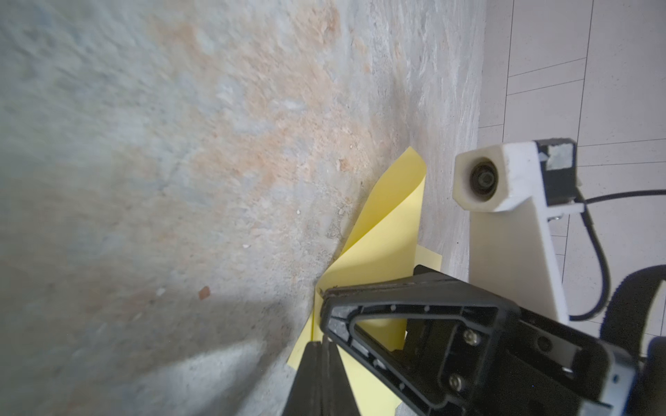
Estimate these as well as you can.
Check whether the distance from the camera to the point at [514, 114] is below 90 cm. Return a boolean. True
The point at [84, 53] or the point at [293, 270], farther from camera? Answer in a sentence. Given the point at [84, 53] and the point at [293, 270], the farther one from the lens is the point at [293, 270].
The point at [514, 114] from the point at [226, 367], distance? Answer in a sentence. The direct distance between the point at [514, 114] and the point at [226, 367] works out to 70.3 cm.
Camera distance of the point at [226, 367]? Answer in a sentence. In camera coordinates, the point at [226, 367] has a depth of 7.3 cm.
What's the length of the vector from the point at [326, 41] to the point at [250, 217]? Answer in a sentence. The straight-line distance between the point at [326, 41] and the point at [250, 217] is 8.1 cm.
